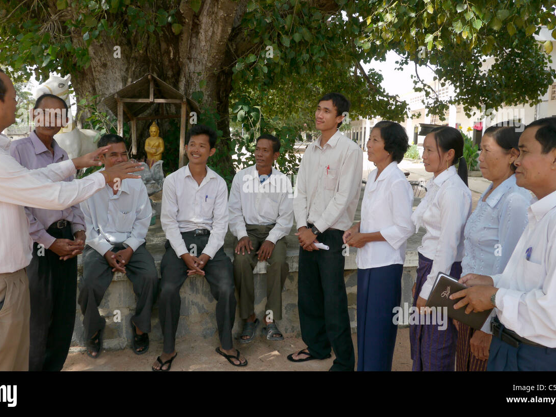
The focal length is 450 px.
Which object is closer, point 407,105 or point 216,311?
point 216,311

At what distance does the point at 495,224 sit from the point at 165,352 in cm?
261

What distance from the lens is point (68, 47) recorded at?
5188 millimetres

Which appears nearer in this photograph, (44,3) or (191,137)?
(191,137)

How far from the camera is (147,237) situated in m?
5.15

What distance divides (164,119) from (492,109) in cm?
722

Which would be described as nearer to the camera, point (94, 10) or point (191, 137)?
point (191, 137)

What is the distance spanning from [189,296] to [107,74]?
146 inches

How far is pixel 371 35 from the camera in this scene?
4568 millimetres

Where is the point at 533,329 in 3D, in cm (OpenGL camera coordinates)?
(99, -47, -175)

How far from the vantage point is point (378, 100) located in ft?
33.7

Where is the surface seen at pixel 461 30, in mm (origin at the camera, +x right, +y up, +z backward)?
(1507, 1462, -3715)

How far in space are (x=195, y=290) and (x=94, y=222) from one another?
3.50 ft

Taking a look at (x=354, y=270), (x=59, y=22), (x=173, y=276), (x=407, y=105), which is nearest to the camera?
(x=173, y=276)

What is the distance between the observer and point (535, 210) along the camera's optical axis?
1840mm

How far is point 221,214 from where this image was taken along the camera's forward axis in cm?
401

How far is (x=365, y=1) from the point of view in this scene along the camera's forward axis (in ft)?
17.0

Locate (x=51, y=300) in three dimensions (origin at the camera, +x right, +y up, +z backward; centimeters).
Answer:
(-161, -65, -316)

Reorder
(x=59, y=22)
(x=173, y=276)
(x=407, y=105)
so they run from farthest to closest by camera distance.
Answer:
(x=407, y=105) → (x=59, y=22) → (x=173, y=276)

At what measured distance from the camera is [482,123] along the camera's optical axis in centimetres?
2070

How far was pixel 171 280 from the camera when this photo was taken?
11.9 feet

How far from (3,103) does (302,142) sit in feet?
13.0

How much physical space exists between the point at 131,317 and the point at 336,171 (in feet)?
7.12
